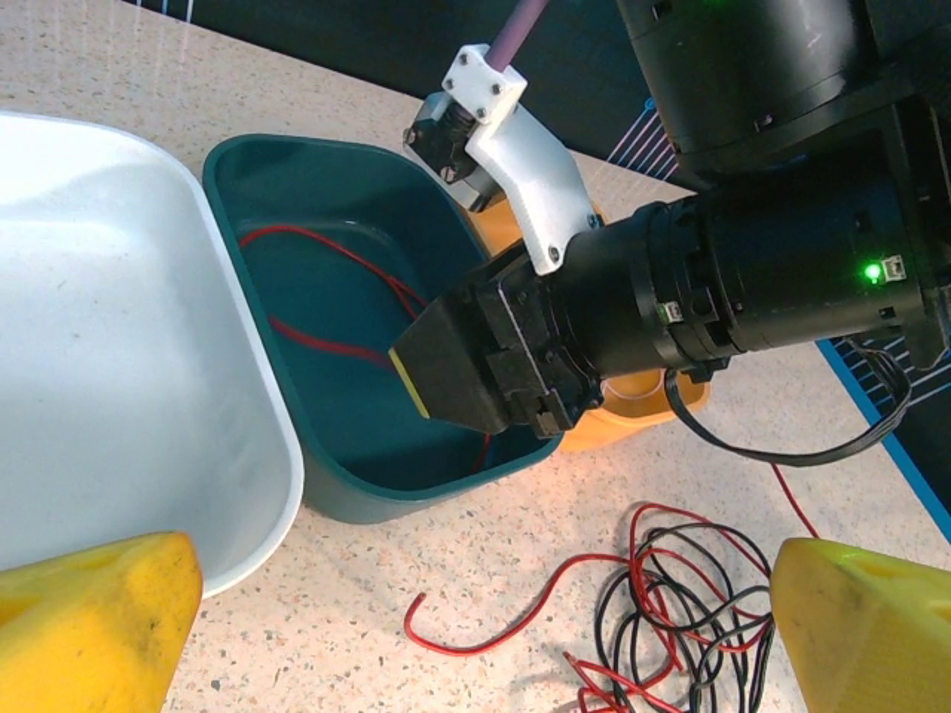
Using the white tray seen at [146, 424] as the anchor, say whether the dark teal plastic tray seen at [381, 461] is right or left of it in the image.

right

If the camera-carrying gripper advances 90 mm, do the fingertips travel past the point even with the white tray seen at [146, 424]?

nope

